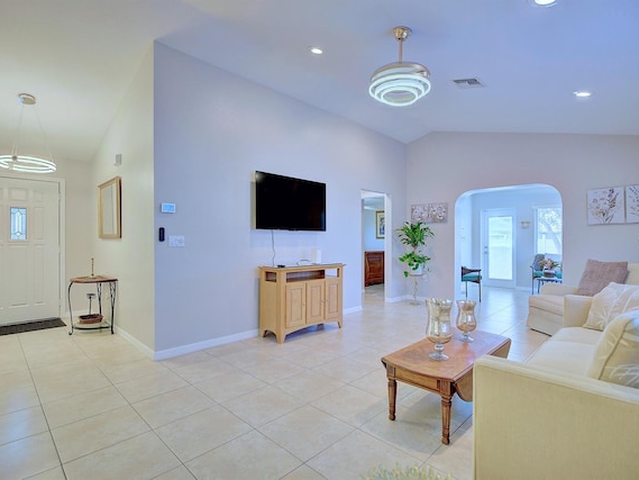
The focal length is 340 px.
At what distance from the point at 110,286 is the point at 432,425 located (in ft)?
14.1

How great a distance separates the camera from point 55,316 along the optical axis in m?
5.24

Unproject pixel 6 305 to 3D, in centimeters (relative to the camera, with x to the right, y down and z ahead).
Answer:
(-446, 93, 479)

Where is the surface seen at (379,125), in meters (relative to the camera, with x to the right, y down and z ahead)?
(1.04, -2.00, 5.87)

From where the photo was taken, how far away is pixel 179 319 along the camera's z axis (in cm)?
354

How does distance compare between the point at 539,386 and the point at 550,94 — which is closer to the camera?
the point at 539,386

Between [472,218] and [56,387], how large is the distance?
8959 millimetres

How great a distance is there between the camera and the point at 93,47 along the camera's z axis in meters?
3.25

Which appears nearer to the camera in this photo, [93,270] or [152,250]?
[152,250]

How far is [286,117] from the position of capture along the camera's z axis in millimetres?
4587

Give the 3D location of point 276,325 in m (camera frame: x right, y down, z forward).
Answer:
(-0.51, 1.01, 3.97)

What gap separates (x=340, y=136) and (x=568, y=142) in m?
3.39

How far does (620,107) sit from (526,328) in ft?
9.33

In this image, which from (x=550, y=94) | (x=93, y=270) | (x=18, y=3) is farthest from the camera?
(x=93, y=270)

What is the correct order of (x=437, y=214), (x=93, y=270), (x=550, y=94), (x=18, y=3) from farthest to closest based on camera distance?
(x=437, y=214) > (x=93, y=270) > (x=550, y=94) > (x=18, y=3)

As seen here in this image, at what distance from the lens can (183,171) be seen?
358 centimetres

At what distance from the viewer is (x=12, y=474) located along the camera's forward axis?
1.75 meters

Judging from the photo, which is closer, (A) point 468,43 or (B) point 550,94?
(A) point 468,43

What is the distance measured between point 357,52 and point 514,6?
149cm

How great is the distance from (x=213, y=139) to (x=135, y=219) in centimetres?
125

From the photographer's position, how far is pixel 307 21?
307 cm

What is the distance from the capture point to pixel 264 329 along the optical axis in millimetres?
4161

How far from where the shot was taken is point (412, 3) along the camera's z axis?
2.66 m
